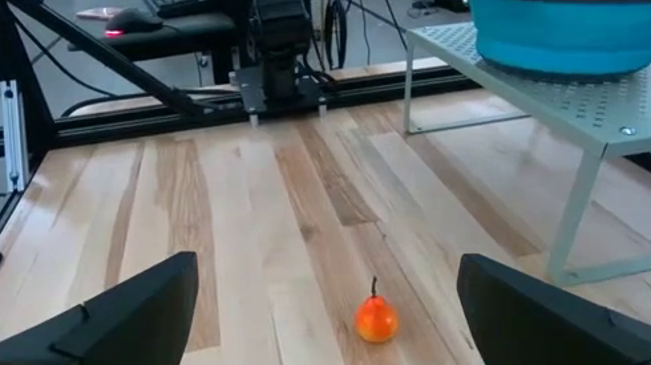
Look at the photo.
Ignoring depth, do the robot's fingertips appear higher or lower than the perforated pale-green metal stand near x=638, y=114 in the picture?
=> The robot's fingertips are lower in the picture.
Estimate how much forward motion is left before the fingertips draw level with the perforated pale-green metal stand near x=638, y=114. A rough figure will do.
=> That'd be 215 millimeters.
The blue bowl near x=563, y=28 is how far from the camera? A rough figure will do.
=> The blue bowl sits about 320 millimeters away.
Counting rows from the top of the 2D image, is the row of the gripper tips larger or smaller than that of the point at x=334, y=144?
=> The row number is larger for the gripper tips.
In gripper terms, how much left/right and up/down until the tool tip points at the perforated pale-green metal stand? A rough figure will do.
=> 239 millimeters right and 4 millimeters up should do it.
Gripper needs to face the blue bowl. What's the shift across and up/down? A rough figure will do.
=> 193 millimeters right and 63 millimeters up in the gripper's own frame.
